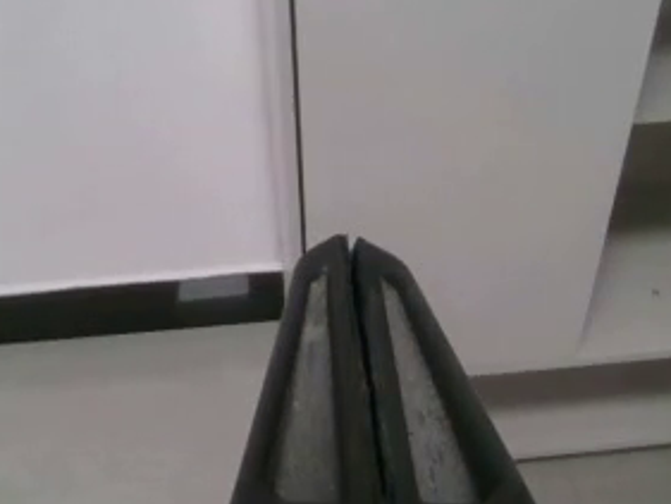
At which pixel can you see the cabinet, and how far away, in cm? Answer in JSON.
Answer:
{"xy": [481, 99], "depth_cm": 48.8}

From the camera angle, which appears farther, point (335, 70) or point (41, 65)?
point (41, 65)

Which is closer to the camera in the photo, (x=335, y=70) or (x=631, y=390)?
(x=335, y=70)

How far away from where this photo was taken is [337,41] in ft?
1.481

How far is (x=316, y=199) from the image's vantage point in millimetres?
508

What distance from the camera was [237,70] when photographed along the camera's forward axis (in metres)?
0.696

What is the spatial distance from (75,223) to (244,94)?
0.696ft

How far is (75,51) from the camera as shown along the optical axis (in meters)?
0.666

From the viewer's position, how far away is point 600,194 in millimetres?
544

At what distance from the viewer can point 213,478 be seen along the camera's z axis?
691mm

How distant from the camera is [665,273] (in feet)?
2.384

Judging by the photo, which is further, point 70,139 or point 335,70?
point 70,139

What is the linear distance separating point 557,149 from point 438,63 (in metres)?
0.106

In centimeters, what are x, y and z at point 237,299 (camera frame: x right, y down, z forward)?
(-10.7, 5.0, 82.0)

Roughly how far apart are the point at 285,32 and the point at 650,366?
52.9cm

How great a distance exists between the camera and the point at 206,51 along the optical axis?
682mm

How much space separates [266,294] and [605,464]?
0.369 m

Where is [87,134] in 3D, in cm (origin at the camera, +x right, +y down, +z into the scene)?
(-23.1, -10.8, 70.7)
